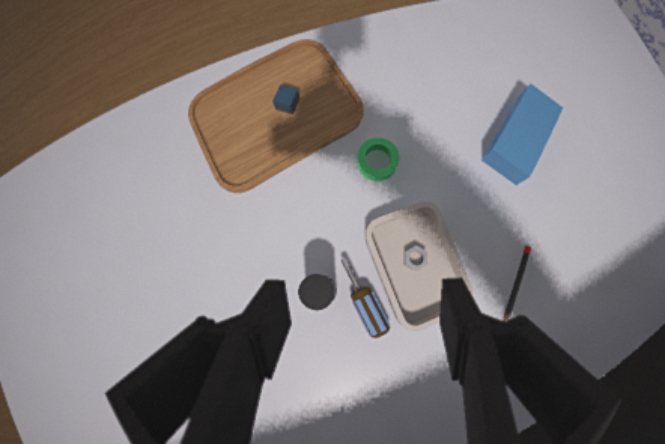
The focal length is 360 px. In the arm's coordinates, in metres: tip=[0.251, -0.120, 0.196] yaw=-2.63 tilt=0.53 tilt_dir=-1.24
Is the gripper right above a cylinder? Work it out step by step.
Cylinder: at (316, 291)
Where the gripper would land: (354, 289)
Error right in the image ≈ -0.038 m
Error up in the image ≈ 0.000 m
Image right, in the arm's axes = (cos(yaw), sin(yaw)) = (cos(-2.63), sin(-2.63)) = (-0.872, -0.490)
Image up, in the arm's axes = (-sin(yaw), cos(yaw)) = (0.490, -0.872)
Move = error right * image right + error up * image up = -0.038 * (-0.872, -0.490) + 0.000 * (0.490, -0.872) = (0.033, 0.019) m
New position = tip + move = (0.251, -0.120) + (0.033, 0.019) = (0.284, -0.101) m
Length of the move = sqrt(0.033^2 + 0.019^2) = 0.038 m
Lined up (within 0.02 m)? 0.038 >= 0.02, so no
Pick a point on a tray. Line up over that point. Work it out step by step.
Tray: at (406, 280)
Where the gripper would land: (354, 289)
Error right in the image ≈ 0.063 m
Error up in the image ≈ 0.010 m
Image right, in the arm's axes = (cos(yaw), sin(yaw)) = (cos(-2.63), sin(-2.63)) = (-0.872, -0.490)
Image up, in the arm's axes = (-sin(yaw), cos(yaw)) = (0.490, -0.872)
Move = error right * image right + error up * image up = 0.063 * (-0.872, -0.490) + 0.010 * (0.490, -0.872) = (-0.050, -0.040) m
New position = tip + move = (0.251, -0.120) + (-0.050, -0.040) = (0.201, -0.160) m
Length of the move = sqrt((-0.050)^2 + (-0.040)^2) = 0.064 m
Lined up already (within 0.02 m)? 0.064 >= 0.02, so no
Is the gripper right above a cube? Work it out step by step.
Cube: at (286, 100)
Where the gripper would land: (354, 289)
Error right in the image ≈ -0.084 m
Error up in the image ≈ 0.228 m
Image right, in the arm's axes = (cos(yaw), sin(yaw)) = (cos(-2.63), sin(-2.63)) = (-0.872, -0.490)
Image up, in the arm's axes = (-sin(yaw), cos(yaw)) = (0.490, -0.872)
Move = error right * image right + error up * image up = -0.084 * (-0.872, -0.490) + 0.228 * (0.490, -0.872) = (0.185, -0.158) m
New position = tip + move = (0.251, -0.120) + (0.185, -0.158) = (0.436, -0.278) m
Length of the move = sqrt(0.185^2 + (-0.158)^2) = 0.243 m
Lined up (within 0.02 m)? 0.243 >= 0.02, so no
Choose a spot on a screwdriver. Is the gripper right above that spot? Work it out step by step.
Screwdriver: at (367, 306)
Where the gripper would land: (354, 289)
Error right in the image ≈ 0.014 m
Error up in the image ≈ -0.017 m
Image right, in the arm's axes = (cos(yaw), sin(yaw)) = (cos(-2.63), sin(-2.63)) = (-0.872, -0.490)
Image up, in the arm's axes = (-sin(yaw), cos(yaw)) = (0.490, -0.872)
Move = error right * image right + error up * image up = 0.014 * (-0.872, -0.490) + (-0.017) * (0.490, -0.872) = (-0.021, 0.008) m
New position = tip + move = (0.251, -0.120) + (-0.021, 0.008) = (0.230, -0.112) m
Length of the move = sqrt((-0.021)^2 + 0.008^2) = 0.022 m
Lined up (within 0.02 m)? 0.022 >= 0.02, so no
